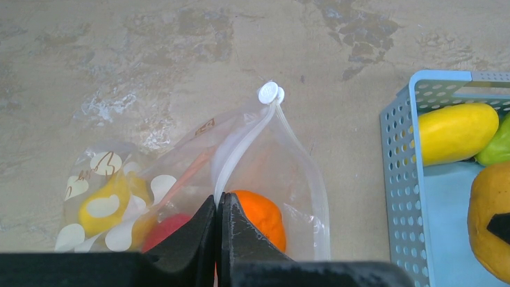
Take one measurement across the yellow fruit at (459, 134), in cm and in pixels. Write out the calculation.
Real size ~ 6.0 cm
Edges: (454, 106), (464, 159)
Apparent size = sqrt((464 - 454)**2 + (159 - 106)**2) = 54 px
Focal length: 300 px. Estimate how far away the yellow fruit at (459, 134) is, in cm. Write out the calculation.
Depth = focal length * real size / apparent size = 300 * 6.0 / 54 = 33.3 cm
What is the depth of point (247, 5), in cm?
40.5
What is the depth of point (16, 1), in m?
0.40
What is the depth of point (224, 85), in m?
0.38
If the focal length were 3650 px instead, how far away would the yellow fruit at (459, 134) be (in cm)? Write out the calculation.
Depth = focal length * real size / apparent size = 3650 * 6.0 / 54 = 405.6 cm
